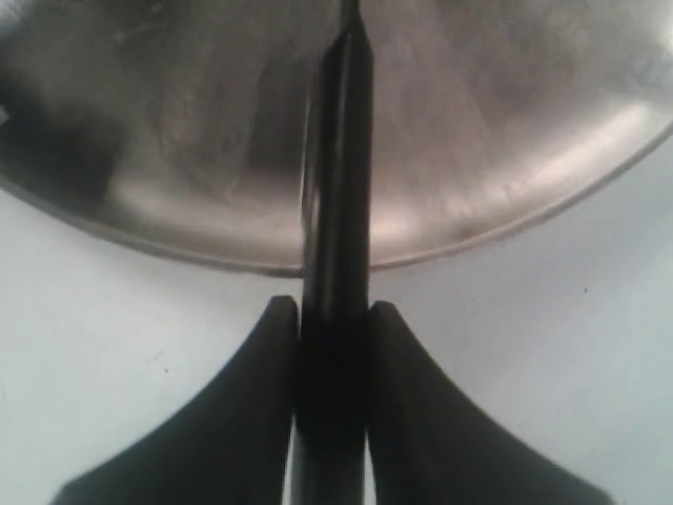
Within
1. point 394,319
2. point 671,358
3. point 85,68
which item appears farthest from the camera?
point 671,358

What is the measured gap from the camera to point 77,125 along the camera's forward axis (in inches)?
5.44

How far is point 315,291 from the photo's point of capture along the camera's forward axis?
120mm

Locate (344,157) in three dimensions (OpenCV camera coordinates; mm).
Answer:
(2, -18, 127)

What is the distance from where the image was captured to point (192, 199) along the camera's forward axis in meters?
0.144

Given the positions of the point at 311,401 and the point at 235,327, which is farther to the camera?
the point at 235,327

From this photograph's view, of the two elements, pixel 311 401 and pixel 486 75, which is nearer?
pixel 311 401

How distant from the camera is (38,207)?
0.139 metres

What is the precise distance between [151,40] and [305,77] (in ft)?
0.135

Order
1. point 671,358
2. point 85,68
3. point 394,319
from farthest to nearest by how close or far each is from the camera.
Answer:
point 671,358, point 85,68, point 394,319

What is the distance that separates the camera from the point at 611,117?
14.9cm

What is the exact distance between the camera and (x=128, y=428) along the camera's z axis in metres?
0.158

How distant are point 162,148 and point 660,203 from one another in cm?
14.7

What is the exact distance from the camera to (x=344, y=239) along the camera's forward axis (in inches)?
4.80

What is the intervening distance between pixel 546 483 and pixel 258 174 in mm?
107

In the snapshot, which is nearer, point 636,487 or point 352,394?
point 352,394

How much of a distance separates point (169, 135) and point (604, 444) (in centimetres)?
16.8

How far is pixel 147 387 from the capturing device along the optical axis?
0.156 metres

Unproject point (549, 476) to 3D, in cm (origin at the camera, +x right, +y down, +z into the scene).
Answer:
(2.5, 2.9, 6.2)

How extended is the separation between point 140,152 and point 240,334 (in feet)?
0.195

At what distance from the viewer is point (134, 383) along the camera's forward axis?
0.156 metres

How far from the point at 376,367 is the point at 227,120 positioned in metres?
0.080

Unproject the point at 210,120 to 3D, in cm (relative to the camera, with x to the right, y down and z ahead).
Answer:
(-3.4, -3.0, 14.2)
